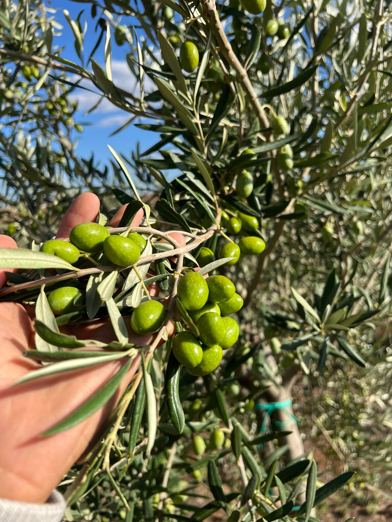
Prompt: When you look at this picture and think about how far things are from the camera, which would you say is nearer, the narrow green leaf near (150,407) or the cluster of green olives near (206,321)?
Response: The narrow green leaf

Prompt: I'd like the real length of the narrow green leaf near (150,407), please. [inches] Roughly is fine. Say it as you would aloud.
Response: Two inches

